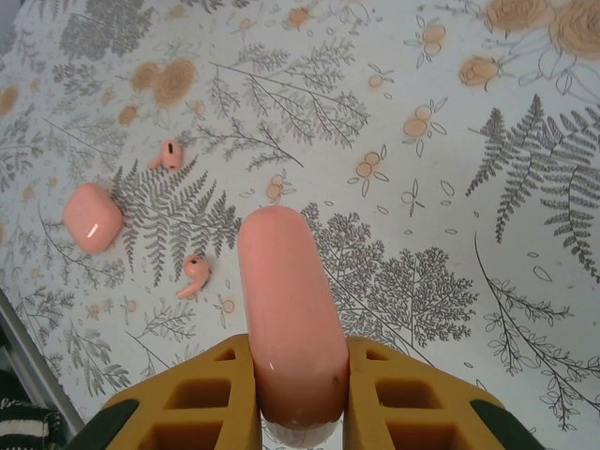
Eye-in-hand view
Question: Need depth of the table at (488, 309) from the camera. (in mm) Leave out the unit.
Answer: 173

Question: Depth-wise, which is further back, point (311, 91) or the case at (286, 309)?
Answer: point (311, 91)

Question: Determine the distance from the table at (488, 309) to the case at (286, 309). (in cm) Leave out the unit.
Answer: 13.3

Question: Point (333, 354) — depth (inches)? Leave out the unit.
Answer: 3.0

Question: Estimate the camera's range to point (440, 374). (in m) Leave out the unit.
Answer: 0.072

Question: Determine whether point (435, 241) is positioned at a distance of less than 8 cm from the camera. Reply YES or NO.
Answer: NO

